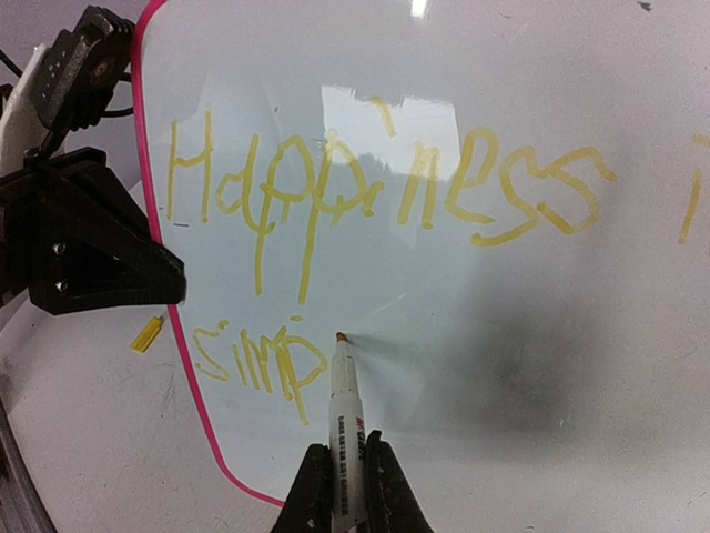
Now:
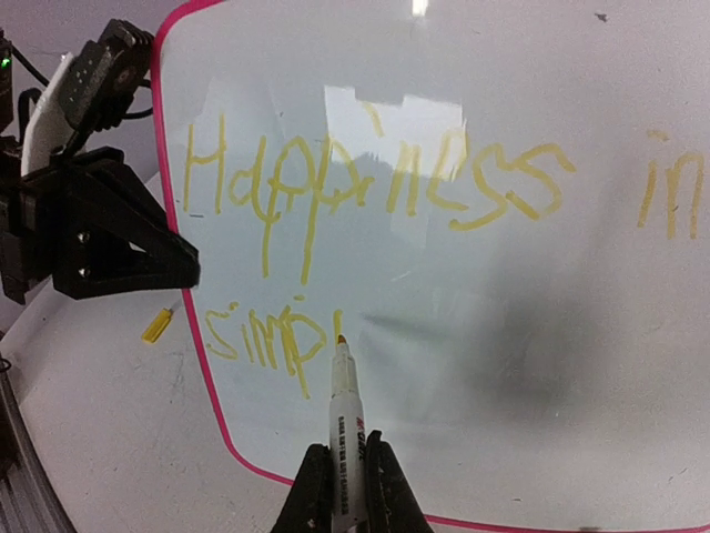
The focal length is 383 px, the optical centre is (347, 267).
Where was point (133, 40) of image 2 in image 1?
[111, 28]
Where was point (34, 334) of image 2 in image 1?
[24, 341]
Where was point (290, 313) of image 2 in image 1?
[286, 335]
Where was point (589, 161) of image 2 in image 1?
[630, 169]
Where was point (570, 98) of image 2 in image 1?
[611, 96]
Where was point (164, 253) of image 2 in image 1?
[147, 266]
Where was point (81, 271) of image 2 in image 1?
[58, 285]
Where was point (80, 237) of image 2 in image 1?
[55, 248]
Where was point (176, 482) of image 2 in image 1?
[169, 501]
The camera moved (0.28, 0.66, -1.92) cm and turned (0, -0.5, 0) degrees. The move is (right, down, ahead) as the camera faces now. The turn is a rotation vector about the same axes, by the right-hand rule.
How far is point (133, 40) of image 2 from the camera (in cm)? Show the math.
In image 1: (111, 28)
Lens distortion: too large to triangulate
Depth ≈ 12.9 cm
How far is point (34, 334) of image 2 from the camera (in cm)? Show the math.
In image 1: (24, 341)
Lens distortion: too large to triangulate
Depth ≈ 42.0 cm
